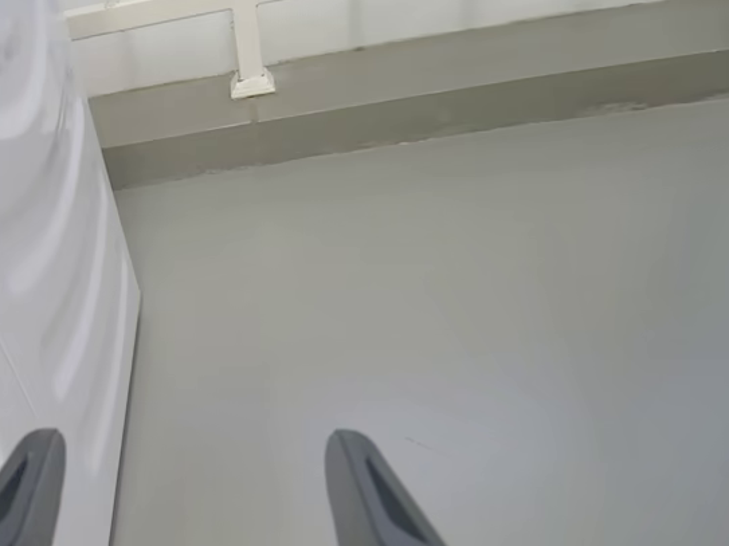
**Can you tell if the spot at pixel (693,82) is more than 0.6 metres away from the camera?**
yep

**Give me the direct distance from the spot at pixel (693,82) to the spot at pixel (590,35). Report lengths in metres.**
0.165 metres

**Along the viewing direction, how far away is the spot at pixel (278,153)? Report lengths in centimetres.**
104.8 centimetres

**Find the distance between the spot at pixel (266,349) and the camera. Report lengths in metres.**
0.703 metres

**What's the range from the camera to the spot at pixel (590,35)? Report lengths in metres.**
1.182 metres

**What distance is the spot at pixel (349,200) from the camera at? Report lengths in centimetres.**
96.9 centimetres

